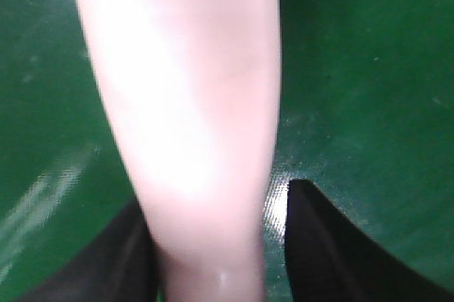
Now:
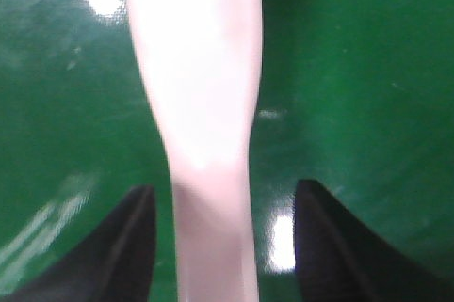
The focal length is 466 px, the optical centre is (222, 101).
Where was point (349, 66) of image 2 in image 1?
[381, 77]
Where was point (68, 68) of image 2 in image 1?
[23, 80]
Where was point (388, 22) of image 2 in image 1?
[433, 21]
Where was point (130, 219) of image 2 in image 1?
on the gripper
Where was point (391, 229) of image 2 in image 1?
[421, 264]
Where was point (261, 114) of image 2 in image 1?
hidden
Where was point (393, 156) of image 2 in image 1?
[429, 184]
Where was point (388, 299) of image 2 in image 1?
on the gripper
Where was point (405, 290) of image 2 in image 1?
on the gripper
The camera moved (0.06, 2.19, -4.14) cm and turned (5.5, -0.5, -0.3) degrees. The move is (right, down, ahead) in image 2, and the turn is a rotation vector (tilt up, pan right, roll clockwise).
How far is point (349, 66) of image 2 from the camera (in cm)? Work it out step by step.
Match in image 1: (381, 77)
Lens distortion: small
With the camera's turn undone = (381, 77) rotated by (-5.5, 0.5, 0.3) degrees = (386, 123)
Shift in y = 123 − 66 = 57 px
Pixels from centre = 123 − 101 = 22 px
Depth = (focal length × move down − pixels from centre × move ahead) / shift = (466 × 2.19 − 22 × (-4.14)) / 57 = (1020.54 − (-91.08)) / 57 = 1111.62 / 57 = 19.5 cm
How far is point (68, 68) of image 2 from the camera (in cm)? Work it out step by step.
Match in image 1: (23, 80)
Lens distortion: small
With the camera's turn undone = (23, 80) rotated by (-5.5, 0.5, 0.3) degrees = (28, 124)
Shift in y = 124 − 68 = 56 px
Pixels from centre = 124 − 101 = 23 px
Depth = (focal length × move down − pixels from centre × move ahead) / shift = (466 × 2.19 − 23 × (-4.14)) / 56 = (1020.54 − (-95.22)) / 56 = 1115.76 / 56 = 19.9 cm
